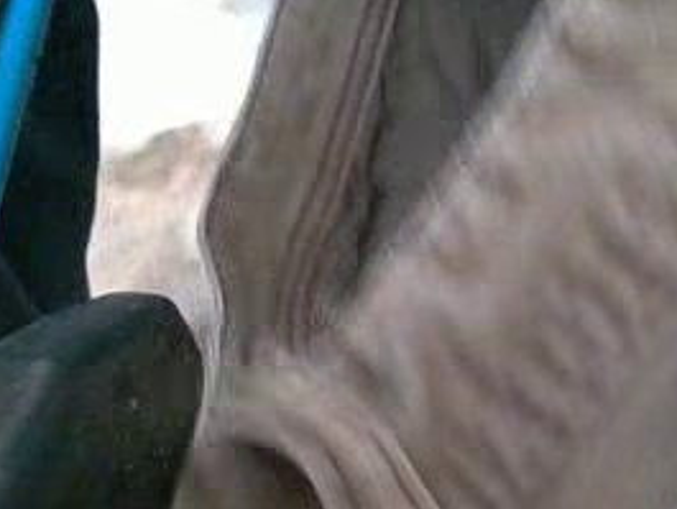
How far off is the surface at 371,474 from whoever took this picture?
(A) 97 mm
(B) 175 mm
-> A
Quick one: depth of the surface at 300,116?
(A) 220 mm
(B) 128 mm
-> A
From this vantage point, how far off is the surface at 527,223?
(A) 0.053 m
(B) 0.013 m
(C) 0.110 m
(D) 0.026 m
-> C
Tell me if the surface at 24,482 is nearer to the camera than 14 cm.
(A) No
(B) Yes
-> B
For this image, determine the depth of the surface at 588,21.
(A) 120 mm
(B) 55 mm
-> A
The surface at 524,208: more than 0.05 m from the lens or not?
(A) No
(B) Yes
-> B
